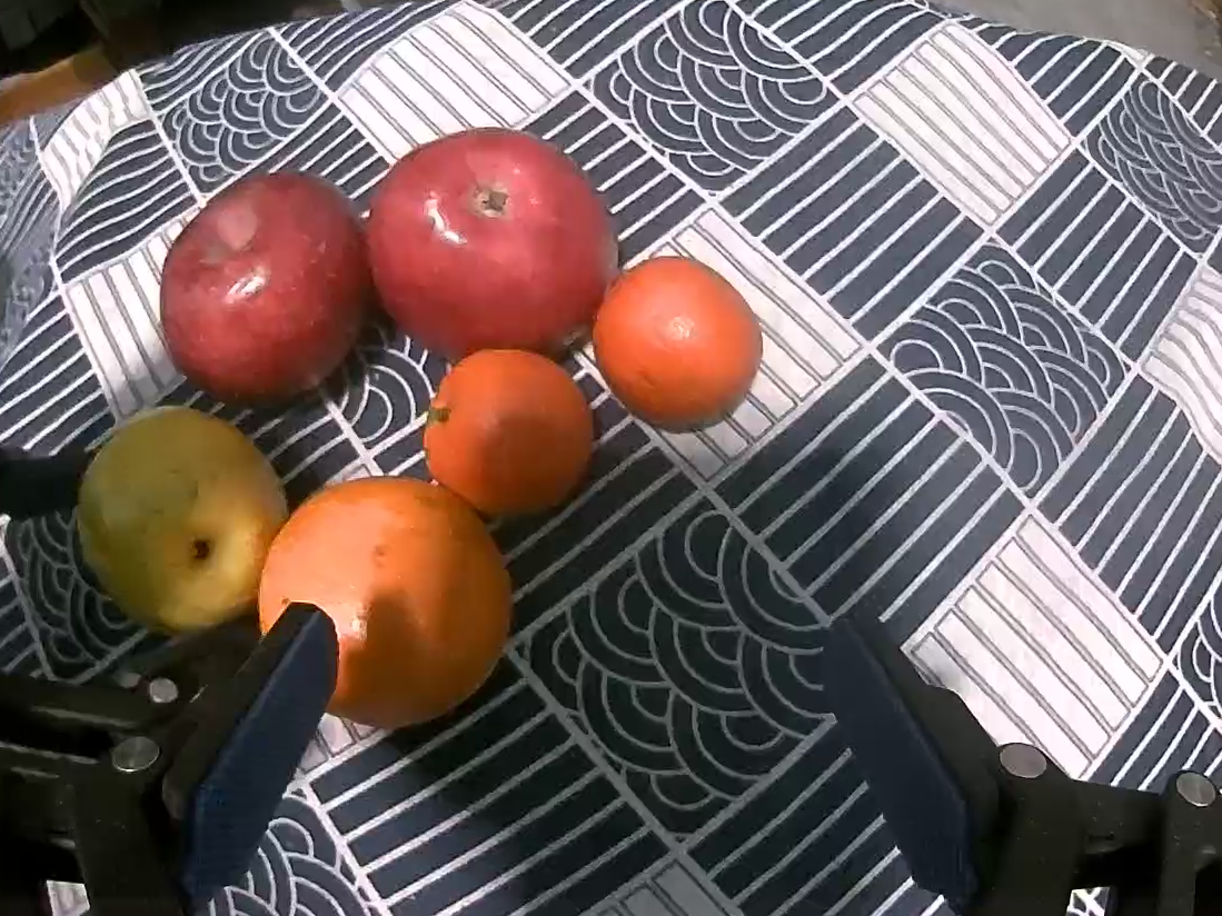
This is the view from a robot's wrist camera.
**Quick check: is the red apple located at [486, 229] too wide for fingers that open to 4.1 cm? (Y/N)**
Y.

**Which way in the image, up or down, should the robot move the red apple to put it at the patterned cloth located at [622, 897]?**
down

